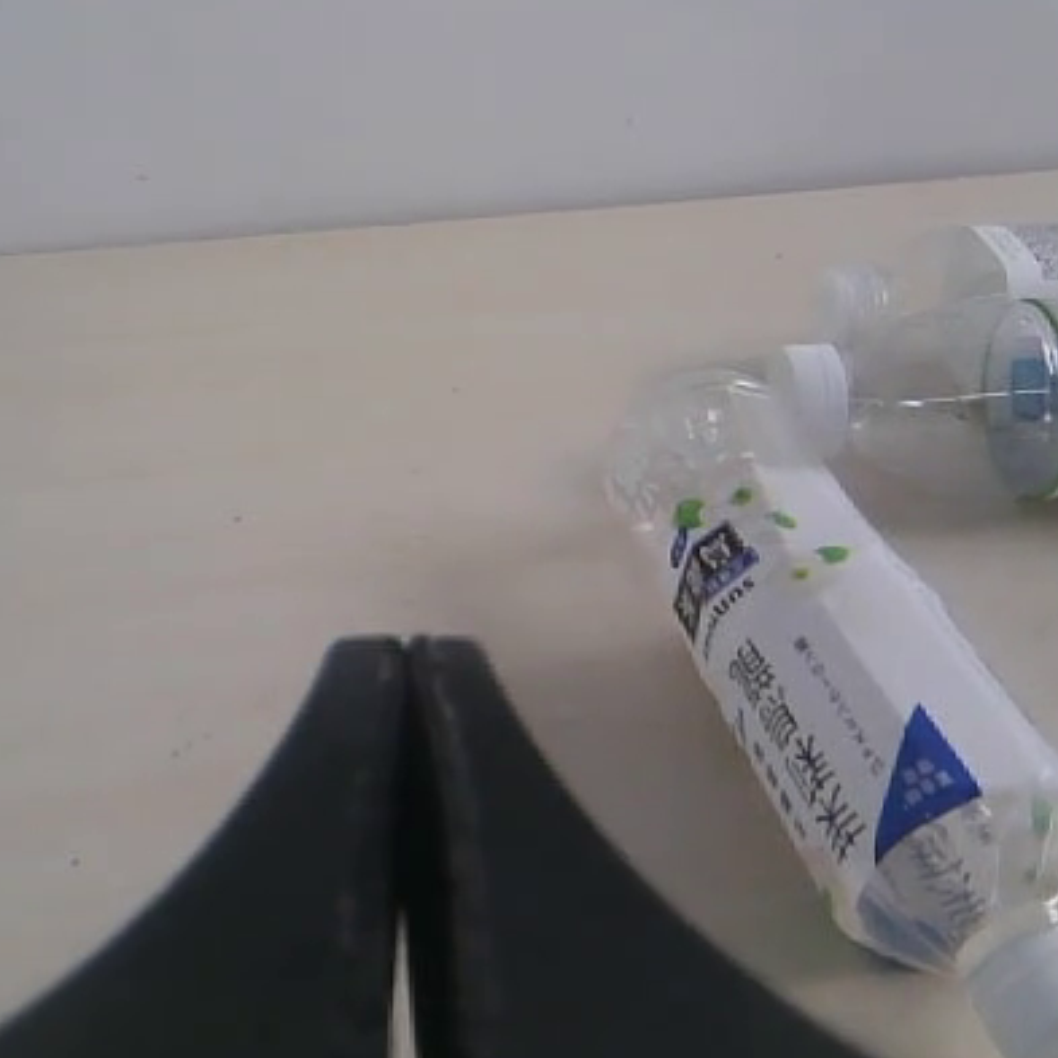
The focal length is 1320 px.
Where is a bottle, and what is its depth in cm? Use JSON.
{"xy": [938, 825], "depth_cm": 29.7}
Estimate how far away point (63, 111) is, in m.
0.634
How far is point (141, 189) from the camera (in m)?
0.662
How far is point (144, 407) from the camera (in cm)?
54.1
